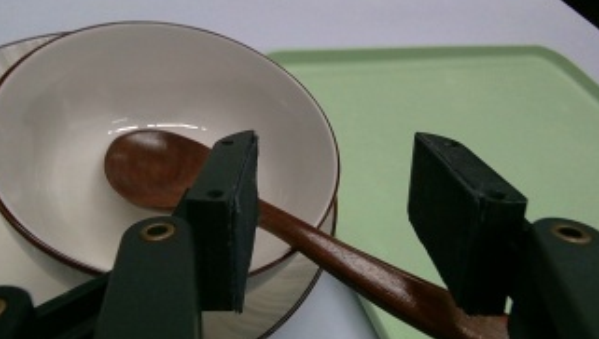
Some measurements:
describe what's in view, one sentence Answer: Two dark gripper fingers are open over a brown wooden spoon resting in a white, brown-rimmed bowl on another dish, with a light green tray to the right.
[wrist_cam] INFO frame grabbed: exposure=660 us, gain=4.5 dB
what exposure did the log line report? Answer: The log line reports an exposure of 660 us.
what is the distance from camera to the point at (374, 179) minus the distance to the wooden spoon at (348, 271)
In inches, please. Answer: By about 6.2 inches.
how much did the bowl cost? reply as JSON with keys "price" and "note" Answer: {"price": null, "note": "can't tell the price from the photo"}
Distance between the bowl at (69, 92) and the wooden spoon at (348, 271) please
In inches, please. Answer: Somewhere around 5.2 inches.
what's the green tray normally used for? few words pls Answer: carrying food or dishes
